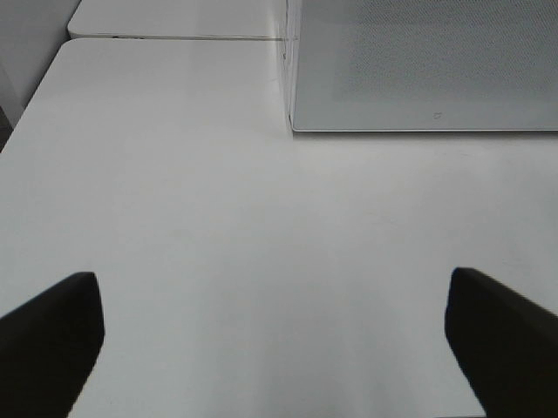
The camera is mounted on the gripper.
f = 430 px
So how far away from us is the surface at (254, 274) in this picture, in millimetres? 417
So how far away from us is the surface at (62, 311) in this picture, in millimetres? 99
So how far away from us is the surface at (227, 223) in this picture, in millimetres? 457
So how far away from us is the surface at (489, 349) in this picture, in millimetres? 102
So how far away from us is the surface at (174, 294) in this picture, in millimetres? 402
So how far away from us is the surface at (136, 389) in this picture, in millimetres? 347
